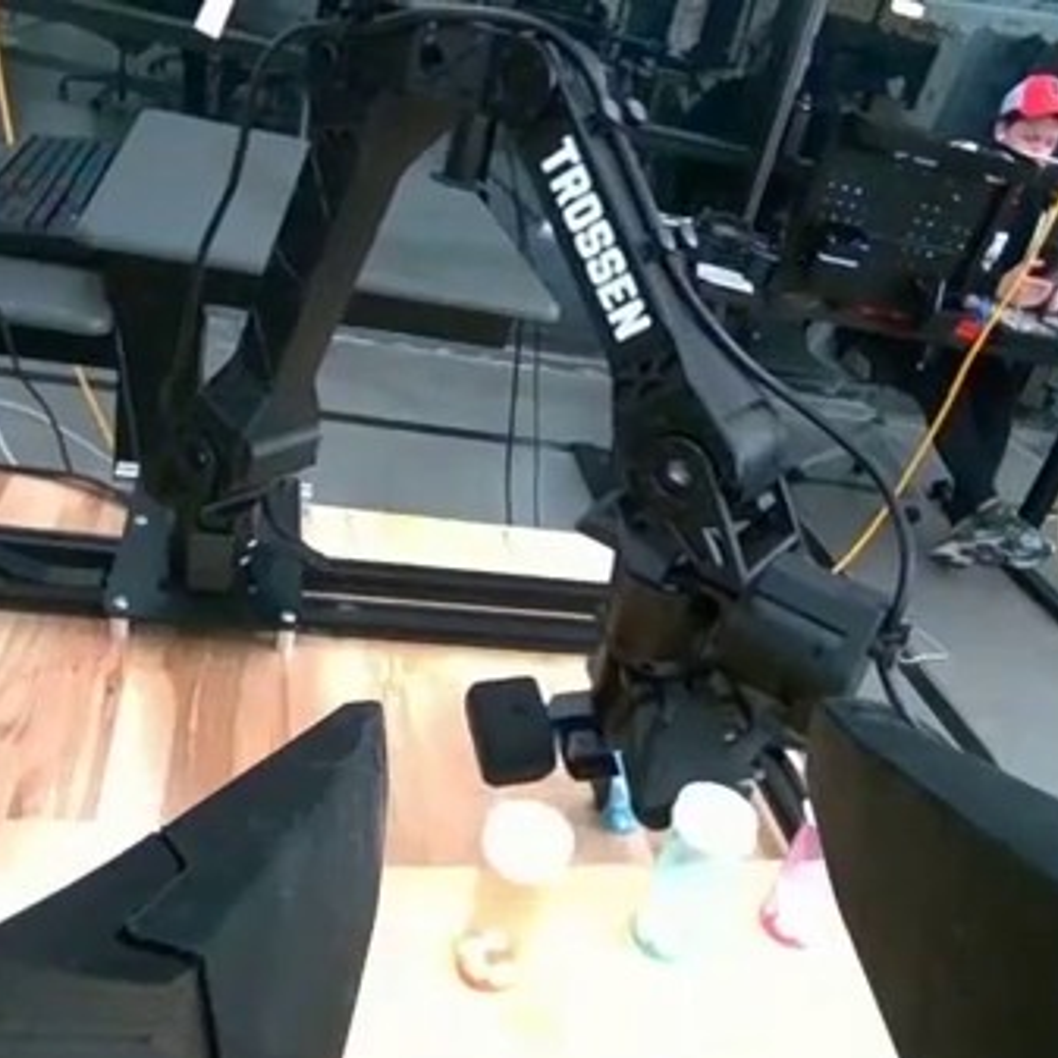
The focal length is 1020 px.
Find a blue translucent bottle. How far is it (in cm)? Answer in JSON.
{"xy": [682, 915], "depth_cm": 34.4}
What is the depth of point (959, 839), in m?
0.08
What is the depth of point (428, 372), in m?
3.31
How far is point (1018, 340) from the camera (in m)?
2.43
